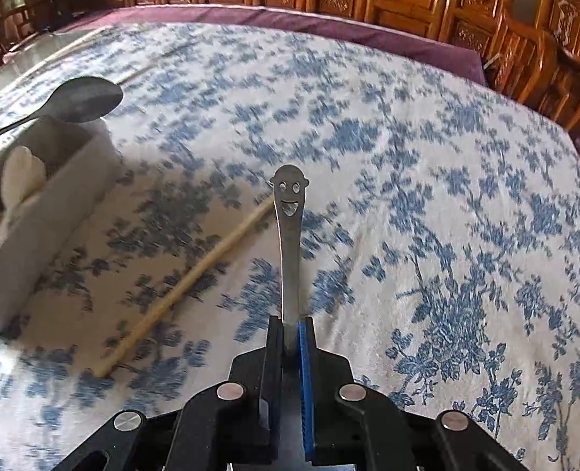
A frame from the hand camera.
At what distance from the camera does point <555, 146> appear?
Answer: 373mm.
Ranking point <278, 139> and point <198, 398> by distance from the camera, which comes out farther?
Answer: Point <278, 139>.
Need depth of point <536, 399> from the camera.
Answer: 166mm.
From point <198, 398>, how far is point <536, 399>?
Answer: 235mm.
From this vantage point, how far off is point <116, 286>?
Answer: 211mm.
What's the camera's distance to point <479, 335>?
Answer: 199mm.
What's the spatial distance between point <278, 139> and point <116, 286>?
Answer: 201mm.
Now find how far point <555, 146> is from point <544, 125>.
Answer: 62mm.
